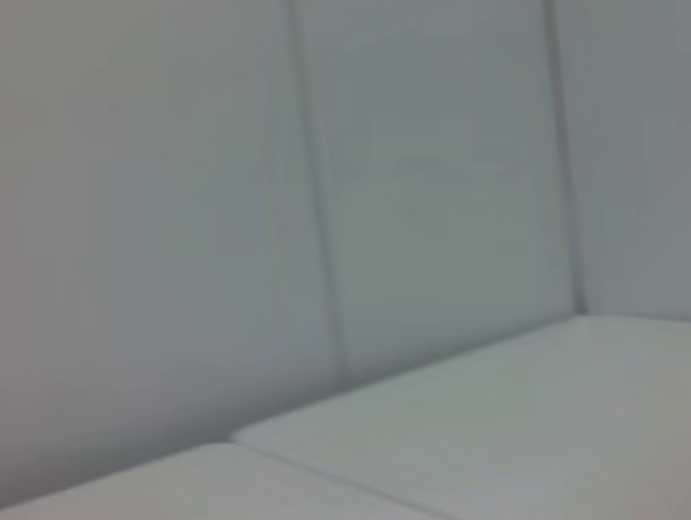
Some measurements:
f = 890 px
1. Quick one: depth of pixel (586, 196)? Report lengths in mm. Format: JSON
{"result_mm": 1178}
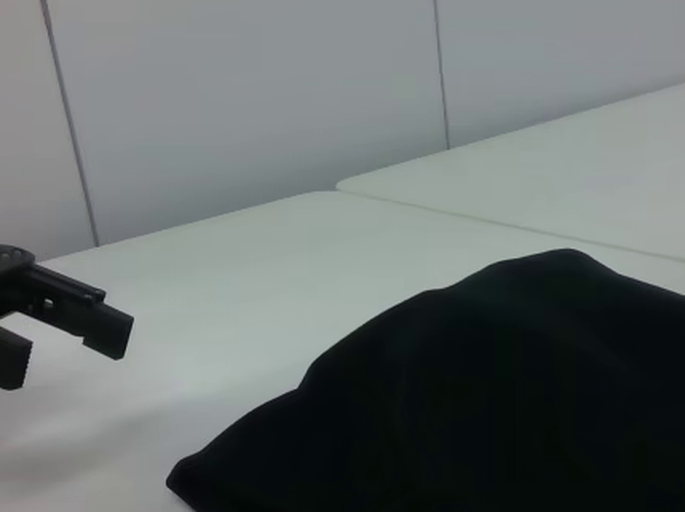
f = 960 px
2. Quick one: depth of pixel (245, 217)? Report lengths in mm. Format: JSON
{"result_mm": 855}
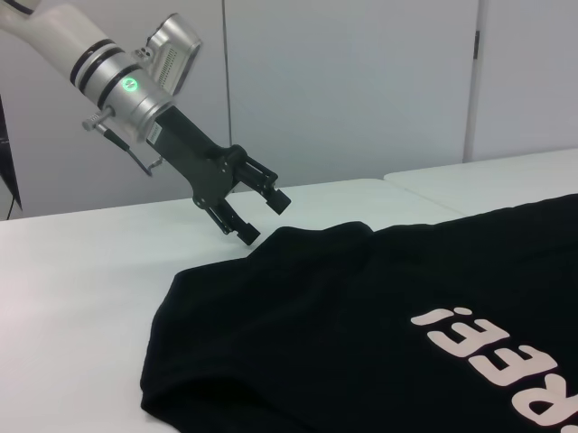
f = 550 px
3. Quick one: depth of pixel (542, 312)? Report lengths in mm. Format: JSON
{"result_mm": 440}
